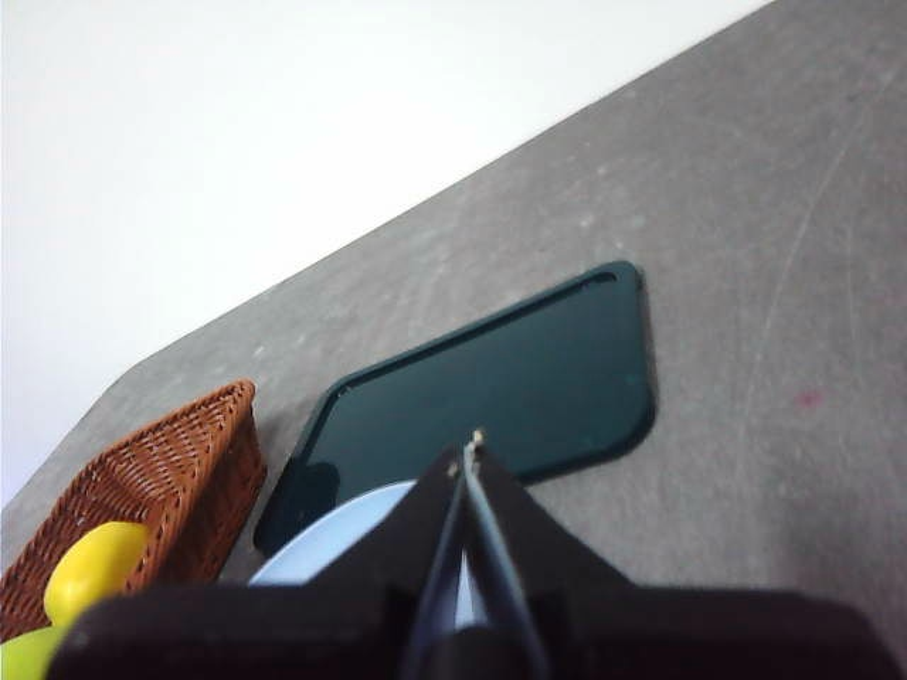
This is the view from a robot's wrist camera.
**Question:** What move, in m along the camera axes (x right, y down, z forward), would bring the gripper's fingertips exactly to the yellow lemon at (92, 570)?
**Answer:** [-0.218, 0.106, 0.251]

